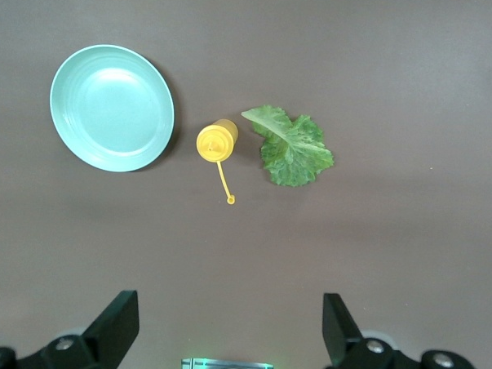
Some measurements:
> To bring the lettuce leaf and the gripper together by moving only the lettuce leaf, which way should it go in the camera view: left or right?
Left.
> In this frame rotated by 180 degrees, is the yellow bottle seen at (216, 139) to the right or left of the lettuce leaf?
Right.
